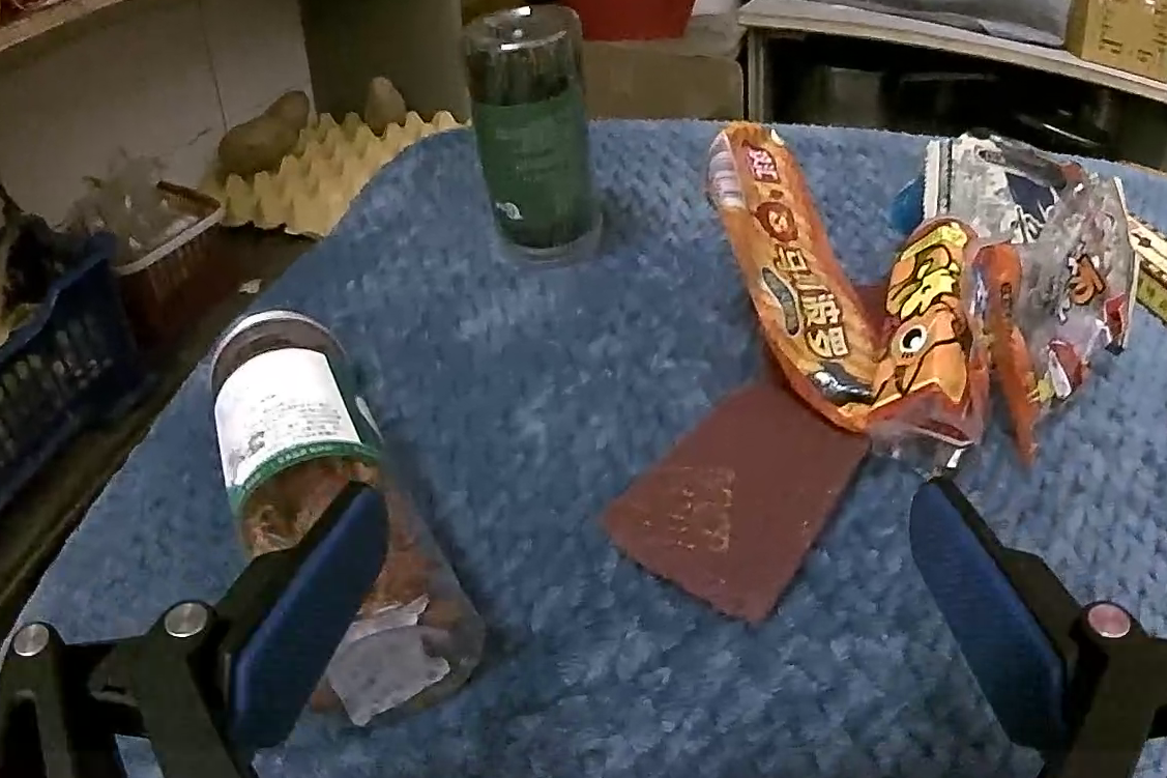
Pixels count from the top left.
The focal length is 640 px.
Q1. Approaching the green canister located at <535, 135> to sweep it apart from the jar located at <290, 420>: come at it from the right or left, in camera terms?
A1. left

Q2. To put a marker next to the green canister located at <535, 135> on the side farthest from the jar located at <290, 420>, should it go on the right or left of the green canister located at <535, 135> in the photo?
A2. right

